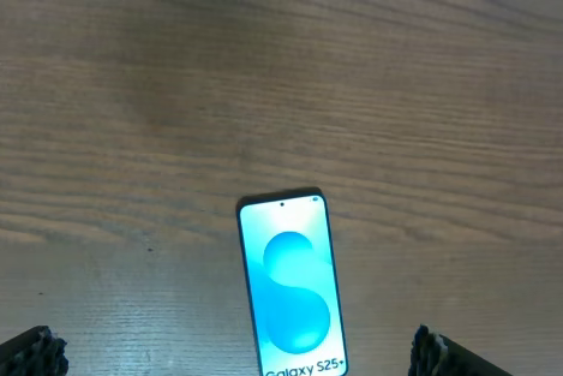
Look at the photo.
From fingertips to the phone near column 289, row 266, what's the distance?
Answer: 22.8 centimeters
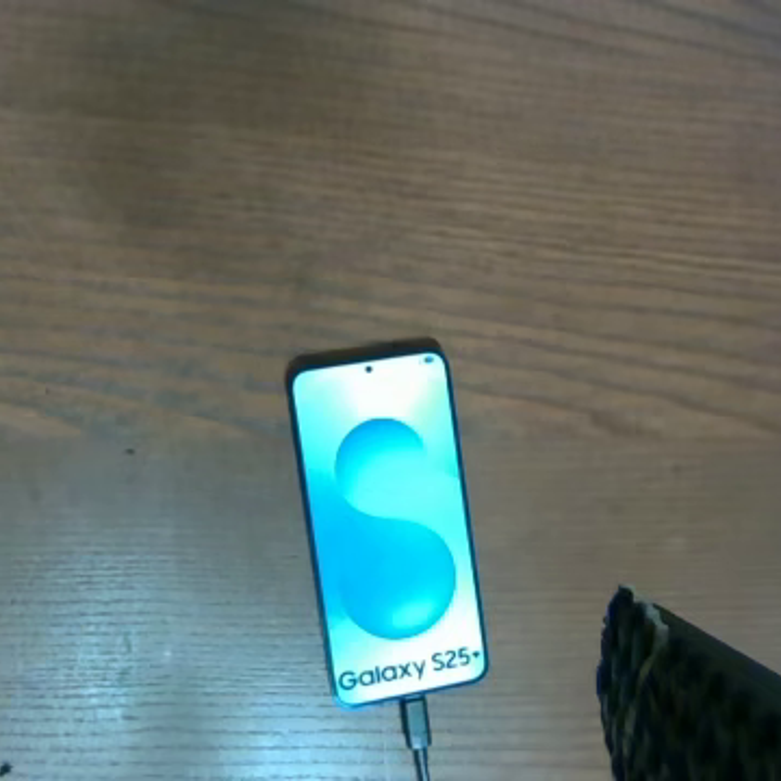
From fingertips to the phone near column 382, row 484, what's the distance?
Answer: 22.8 centimeters
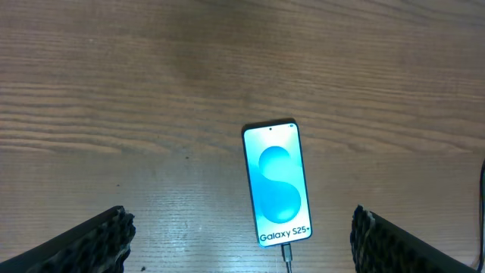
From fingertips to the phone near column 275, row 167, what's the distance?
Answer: 22.8 centimeters
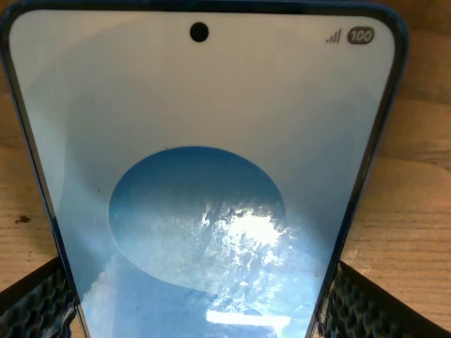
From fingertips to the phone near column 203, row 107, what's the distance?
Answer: 5.7 centimeters
